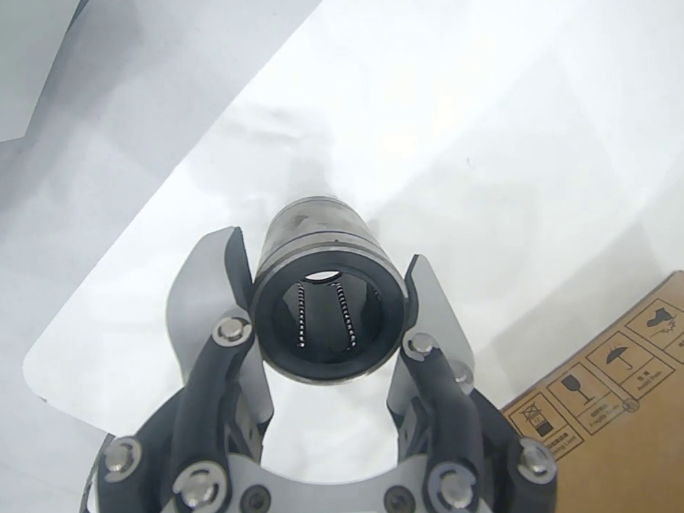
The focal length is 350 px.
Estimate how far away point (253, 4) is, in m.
0.617
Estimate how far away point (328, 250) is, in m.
0.097
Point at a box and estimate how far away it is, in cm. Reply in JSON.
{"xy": [680, 427], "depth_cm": 19.5}
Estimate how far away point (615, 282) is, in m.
0.247
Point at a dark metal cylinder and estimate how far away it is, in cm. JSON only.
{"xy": [328, 306], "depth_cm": 13.1}
